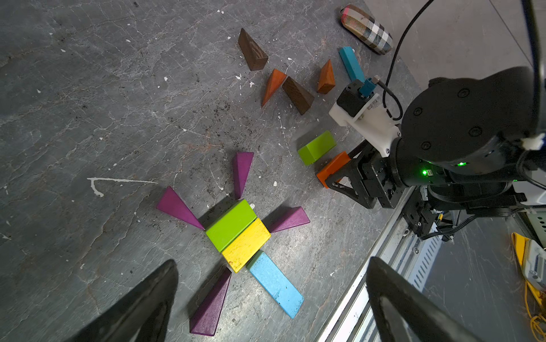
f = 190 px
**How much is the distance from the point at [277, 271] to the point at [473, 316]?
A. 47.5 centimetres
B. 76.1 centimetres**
A

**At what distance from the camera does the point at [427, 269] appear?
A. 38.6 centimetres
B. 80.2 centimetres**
A

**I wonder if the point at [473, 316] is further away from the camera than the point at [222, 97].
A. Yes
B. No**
A

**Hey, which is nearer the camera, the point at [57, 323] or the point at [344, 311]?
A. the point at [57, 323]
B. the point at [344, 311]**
A

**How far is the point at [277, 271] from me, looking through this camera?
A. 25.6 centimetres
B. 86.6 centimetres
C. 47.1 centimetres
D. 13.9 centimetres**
A

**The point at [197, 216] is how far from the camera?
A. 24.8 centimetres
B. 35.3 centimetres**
A

